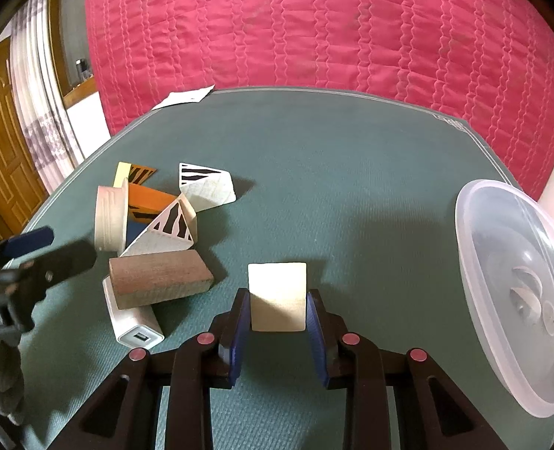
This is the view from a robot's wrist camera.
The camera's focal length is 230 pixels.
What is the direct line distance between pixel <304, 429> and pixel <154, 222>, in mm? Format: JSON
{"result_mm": 135}

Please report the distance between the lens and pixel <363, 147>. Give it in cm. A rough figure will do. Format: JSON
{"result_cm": 25}

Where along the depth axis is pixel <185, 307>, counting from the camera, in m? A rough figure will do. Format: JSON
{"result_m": 0.13}

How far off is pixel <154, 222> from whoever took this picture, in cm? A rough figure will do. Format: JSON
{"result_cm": 12}

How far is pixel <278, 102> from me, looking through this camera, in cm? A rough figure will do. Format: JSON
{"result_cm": 37}

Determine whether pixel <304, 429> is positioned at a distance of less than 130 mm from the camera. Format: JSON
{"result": true}

